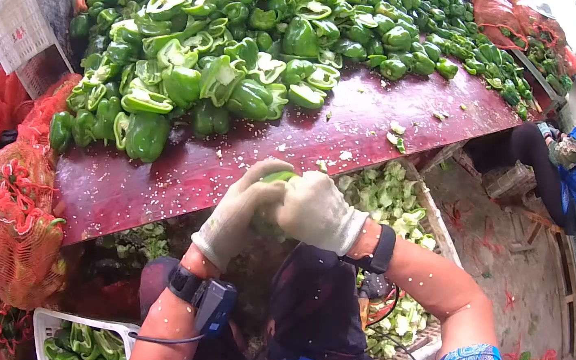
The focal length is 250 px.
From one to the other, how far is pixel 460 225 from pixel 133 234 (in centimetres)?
127.1

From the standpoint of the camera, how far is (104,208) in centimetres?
42.7

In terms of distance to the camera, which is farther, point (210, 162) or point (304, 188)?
point (210, 162)

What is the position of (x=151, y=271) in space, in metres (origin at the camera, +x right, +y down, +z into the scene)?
(-0.203, 0.135, 0.314)

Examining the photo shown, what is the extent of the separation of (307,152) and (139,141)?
0.350m

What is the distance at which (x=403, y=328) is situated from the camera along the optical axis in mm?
490

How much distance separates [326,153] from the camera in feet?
1.759

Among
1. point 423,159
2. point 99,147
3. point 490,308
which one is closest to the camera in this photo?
point 490,308

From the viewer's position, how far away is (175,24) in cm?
51.7

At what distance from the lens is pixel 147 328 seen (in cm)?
24.3

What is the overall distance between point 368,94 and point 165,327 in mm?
698

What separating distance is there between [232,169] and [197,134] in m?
0.117

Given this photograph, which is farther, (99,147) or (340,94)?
(340,94)

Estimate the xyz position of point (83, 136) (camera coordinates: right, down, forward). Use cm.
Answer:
(-49.5, -11.0, 44.9)

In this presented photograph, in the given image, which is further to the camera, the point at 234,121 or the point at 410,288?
the point at 234,121

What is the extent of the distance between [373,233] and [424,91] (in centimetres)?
65.1

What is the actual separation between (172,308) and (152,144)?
32.5cm

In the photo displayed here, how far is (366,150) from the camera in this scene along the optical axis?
1.817ft

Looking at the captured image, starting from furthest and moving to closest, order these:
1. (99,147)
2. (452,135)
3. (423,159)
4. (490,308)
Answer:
(423,159) → (452,135) → (99,147) → (490,308)

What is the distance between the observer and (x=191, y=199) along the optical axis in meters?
0.460

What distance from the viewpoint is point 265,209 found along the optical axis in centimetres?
29.8

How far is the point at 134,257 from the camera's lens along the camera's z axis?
2.315 feet

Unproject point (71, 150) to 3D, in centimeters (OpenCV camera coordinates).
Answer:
(-57.6, -8.5, 48.0)
